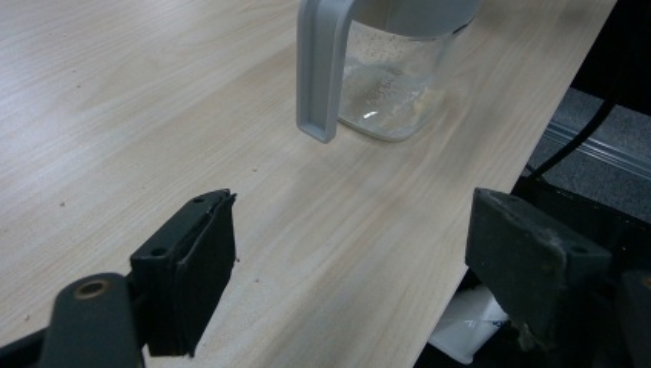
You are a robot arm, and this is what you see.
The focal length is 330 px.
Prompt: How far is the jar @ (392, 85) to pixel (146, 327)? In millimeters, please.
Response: The straight-line distance between the jar @ (392, 85) and pixel (146, 327) is 167 mm.

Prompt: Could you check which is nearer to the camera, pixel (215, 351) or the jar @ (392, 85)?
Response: Of pixel (215, 351) and the jar @ (392, 85), the camera is closer to pixel (215, 351).

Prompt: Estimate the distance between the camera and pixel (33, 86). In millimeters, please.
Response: Judging by eye, pixel (33, 86) is 227 mm from the camera.

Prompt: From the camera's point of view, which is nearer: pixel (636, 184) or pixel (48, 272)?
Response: Between pixel (636, 184) and pixel (48, 272), the one that comes first in depth is pixel (48, 272).

